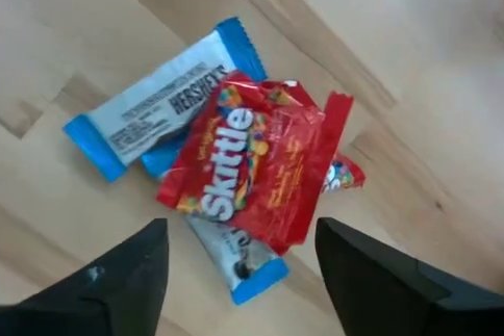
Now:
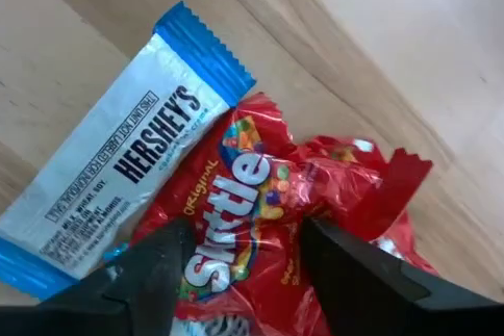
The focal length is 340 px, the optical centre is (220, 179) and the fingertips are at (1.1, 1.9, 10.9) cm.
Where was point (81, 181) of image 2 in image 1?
[147, 102]
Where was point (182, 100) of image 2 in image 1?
[219, 73]
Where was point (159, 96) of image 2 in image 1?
[207, 66]
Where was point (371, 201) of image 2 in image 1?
[321, 130]
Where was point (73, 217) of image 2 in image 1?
[135, 123]
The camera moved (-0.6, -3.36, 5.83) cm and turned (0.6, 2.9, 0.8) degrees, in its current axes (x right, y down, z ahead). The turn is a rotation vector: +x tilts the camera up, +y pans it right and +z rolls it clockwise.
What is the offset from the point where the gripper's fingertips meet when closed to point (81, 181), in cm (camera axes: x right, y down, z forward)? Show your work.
Same point in image 1: (147, 102)
Lens distortion: small
Corrected for the turn = (147, 102) rotated by (-0.6, -2.9, -0.8) degrees = (128, 106)
Parallax in y = 106 − 181 = -75 px
Pixels from centre = 106 − 179 = -73 px
Depth = (focal length × move down − pixels from centre × move ahead) / parallax = (340 × (-3.36) − (-73) × 5.83) / (-75) = (-1142.4 − (-425.59)) / (-75) = -716.81 / (-75) = 9.6 cm
Right of the camera = (x − centre x) × depth / focal length = (81 − 220) × 9.6 / 340 = -3.9 cm
Down from the camera = (y − centre y) × depth / focal length = (181 − 179) × 9.6 / 340 = 0.1 cm
Offset = (right, down, depth) − fingertips = (-3.9, 0.1, 9.6) − (1.1, 1.9, 10.9) = (-5.0, -1.8, -1.3) cm
Between the fingers? no
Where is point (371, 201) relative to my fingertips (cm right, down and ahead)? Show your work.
Same point in image 1: (321, 130)
Lens distortion: small
Corrected for the turn = (321, 130) rotated by (-0.6, -2.9, -0.8) degrees = (302, 133)
Parallax in x = 302 − 371 = -69 px
Pixels from centre = 302 − 220 = 82 px
Depth = (focal length × move right − pixels from centre × move ahead) / parallax = (340 × (-0.6) − 82 × 5.83) / (-69) = (-204 − 478.06) / (-69) = -682.06 / (-69) = 9.9 cm
Right of the camera = (x − centre x) × depth / focal length = (371 − 220) × 9.9 / 340 = 4.4 cm
Down from the camera = (y − centre y) × depth / focal length = (201 − 179) × 9.9 / 340 = 0.6 cm
Offset = (right, down, depth) − fingertips = (4.4, 0.6, 9.9) − (1.1, 1.9, 10.9) = (3.3, -1.3, -1.0) cm
Between the fingers? maybe
